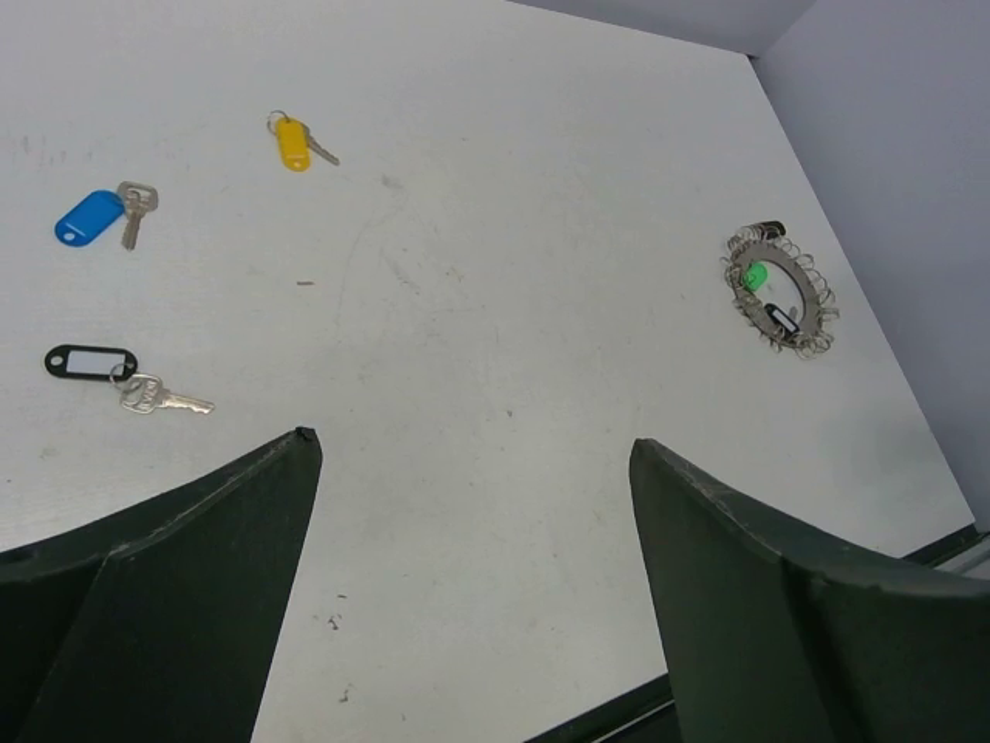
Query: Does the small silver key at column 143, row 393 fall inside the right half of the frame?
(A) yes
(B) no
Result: (B)
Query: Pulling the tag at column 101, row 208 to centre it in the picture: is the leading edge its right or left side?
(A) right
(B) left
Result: (A)
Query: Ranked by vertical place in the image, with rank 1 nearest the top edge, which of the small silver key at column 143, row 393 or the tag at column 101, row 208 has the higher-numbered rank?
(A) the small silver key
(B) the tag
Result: (A)
